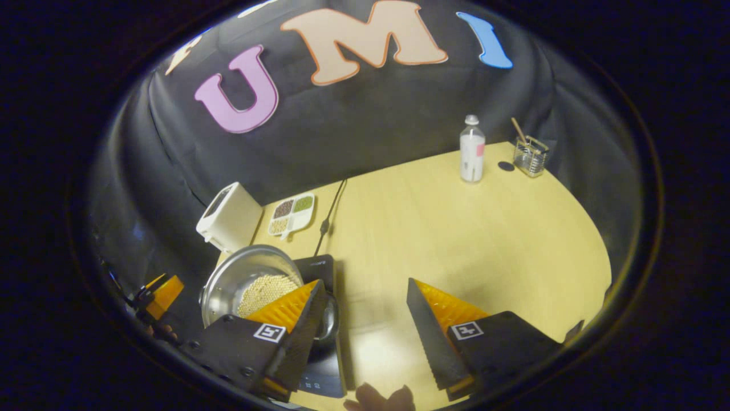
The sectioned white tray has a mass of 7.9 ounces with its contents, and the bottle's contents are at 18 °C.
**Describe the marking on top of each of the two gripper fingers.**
A small black-and-white square tag

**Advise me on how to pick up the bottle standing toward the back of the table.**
Grip it gently around the middle and keep it upright so it doesn't tip or spill.

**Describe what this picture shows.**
A fisheye view past two gripper fingers shows a light wooden table with a metal pot of pale beans or grains, a black cooktop, a white appliance, a sectioned tray and a bottle, with large colourful letters on a dark curtain behind.

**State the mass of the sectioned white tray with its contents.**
7.9 ounces

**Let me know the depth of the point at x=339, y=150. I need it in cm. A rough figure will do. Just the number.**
54

